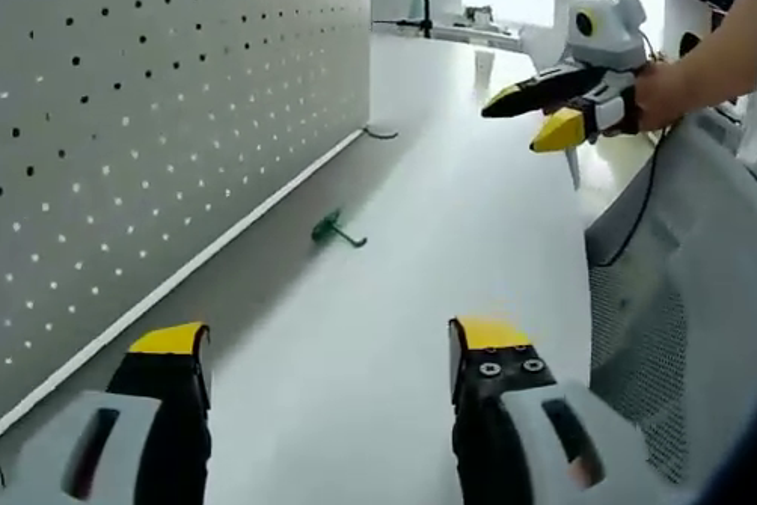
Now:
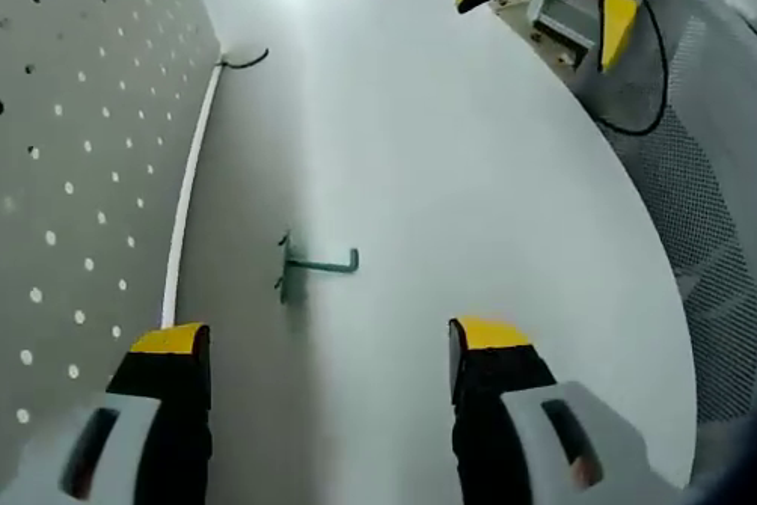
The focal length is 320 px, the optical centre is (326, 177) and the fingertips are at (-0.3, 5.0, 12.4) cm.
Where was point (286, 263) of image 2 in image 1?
[329, 224]
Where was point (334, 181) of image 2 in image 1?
[381, 208]
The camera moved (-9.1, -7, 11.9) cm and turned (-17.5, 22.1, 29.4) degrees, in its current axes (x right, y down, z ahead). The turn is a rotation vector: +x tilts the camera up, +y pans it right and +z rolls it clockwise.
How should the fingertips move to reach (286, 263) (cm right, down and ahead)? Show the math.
Match in image 1: (329, 224)
Lens distortion: small
Corrected for the turn = (329, 224) rotated by (17.5, -22.1, -29.4) degrees = (203, 154)
Parallax in y = 154 - 263 = -109 px
Pixels from centre = 154 - 177 = -23 px
Depth = (focal length * move down - pixels from centre * move ahead) / parallax = (320 * (-7) - (-23) * 11.9) / (-109) = (-2240 - (-273.7)) / (-109) = -1966.3 / (-109) = 18.0 cm
Right of the camera: about -2.4 cm
Down from the camera: about 5.0 cm
From the fingertips = (right, down, depth) - fingertips = (-2.4, 5.0, 18.0) - (-0.3, 5.0, 12.4) = (-2.1, 0.0, 5.6) cm
Between the fingers? no
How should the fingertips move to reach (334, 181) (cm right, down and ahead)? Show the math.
Match in image 1: (381, 208)
Lens distortion: small
Corrected for the turn = (381, 208) rotated by (17.5, -22.1, -29.4) degrees = (243, 112)
Parallax in x = 243 - 334 = -91 px
Pixels from centre = 243 - 326 = -83 px
Depth = (focal length * move right - pixels from centre * move ahead) / parallax = (320 * (-9.1) - (-83) * 11.9) / (-91) = (-2912 - (-987.7)) / (-91) = -1924.3 / (-91) = 21.1 cm
Right of the camera = (x - centre x) * depth / focal length = (334 - 326) * 21.1 / 320 = 0.5 cm
Down from the camera = (y - centre y) * depth / focal length = (181 - 177) * 21.1 / 320 = 0.3 cm
From the fingertips = (right, down, depth) - fingertips = (0.5, 0.3, 21.1) - (-0.3, 5.0, 12.4) = (0.8, -4.7, 8.7) cm
Between the fingers? no
